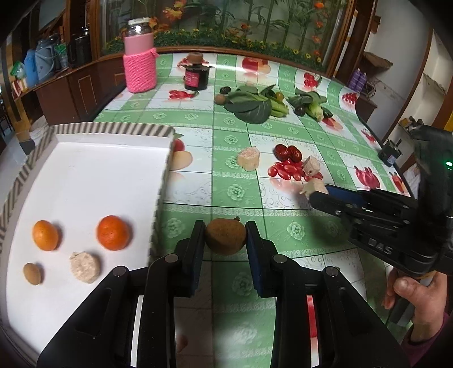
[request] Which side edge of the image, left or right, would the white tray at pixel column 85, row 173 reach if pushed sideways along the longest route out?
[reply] right
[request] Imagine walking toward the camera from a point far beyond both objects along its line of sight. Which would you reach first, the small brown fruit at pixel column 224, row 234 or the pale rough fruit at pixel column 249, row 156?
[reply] the pale rough fruit
